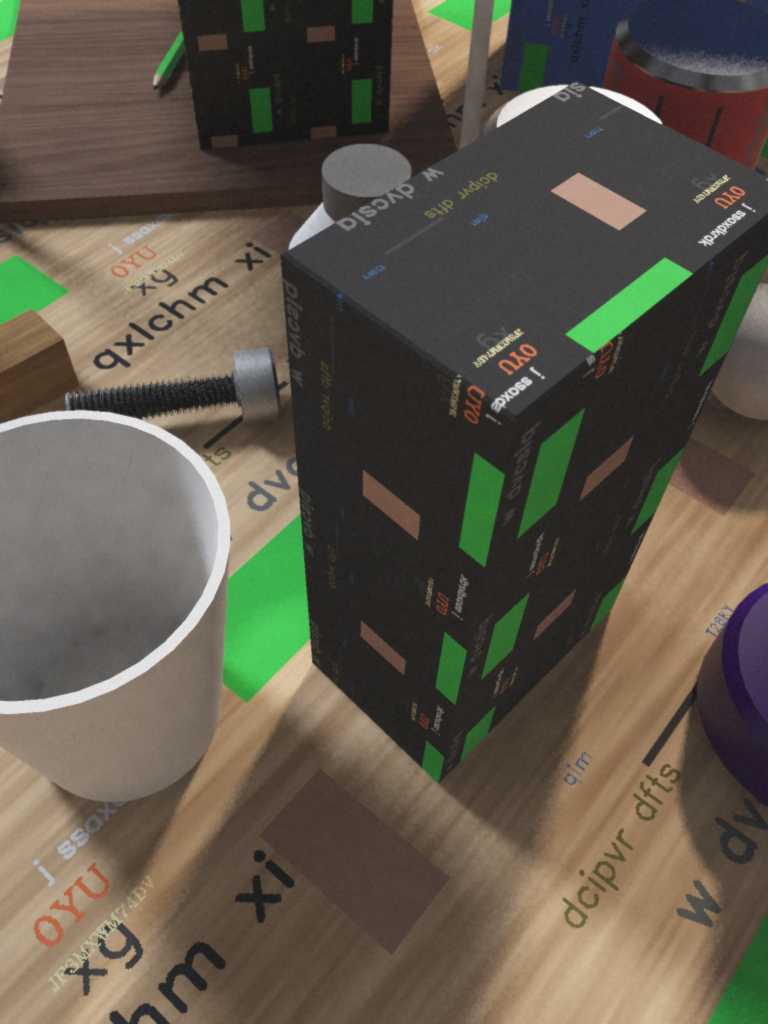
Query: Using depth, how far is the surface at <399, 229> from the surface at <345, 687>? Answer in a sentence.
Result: Between the surface at <399, 229> and the surface at <345, 687>, the distance is 17.5 cm.
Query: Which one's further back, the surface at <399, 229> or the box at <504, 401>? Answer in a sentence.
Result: Between the box at <504, 401> and the surface at <399, 229>, the one that lies farther from the camera is the surface at <399, 229>.
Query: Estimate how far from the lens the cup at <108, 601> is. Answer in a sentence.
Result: The cup at <108, 601> has a depth from the camera of 32.0 cm.
